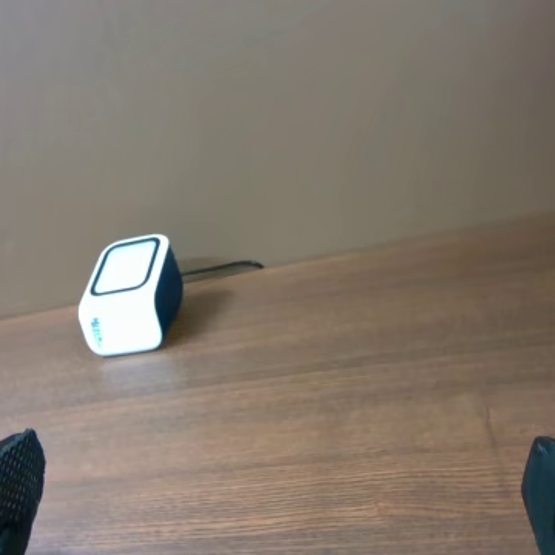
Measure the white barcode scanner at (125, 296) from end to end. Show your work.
Real size ≈ 11.5 cm
Endpoints: (81, 304), (183, 287)
Size in the image = √((183 - 81)² + (304 - 287)²) = 103 px
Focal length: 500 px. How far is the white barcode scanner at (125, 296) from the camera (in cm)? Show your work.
Depth = focal length · real size / size in the image = 500 · 11.5 / 103 = 55.8 cm
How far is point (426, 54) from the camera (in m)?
0.518
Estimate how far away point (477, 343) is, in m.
0.405
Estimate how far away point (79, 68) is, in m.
0.553
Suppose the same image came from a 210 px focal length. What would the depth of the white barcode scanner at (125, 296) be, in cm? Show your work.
Depth = focal length · real size / size in the image = 210 · 11.5 / 103 = 23.4 cm
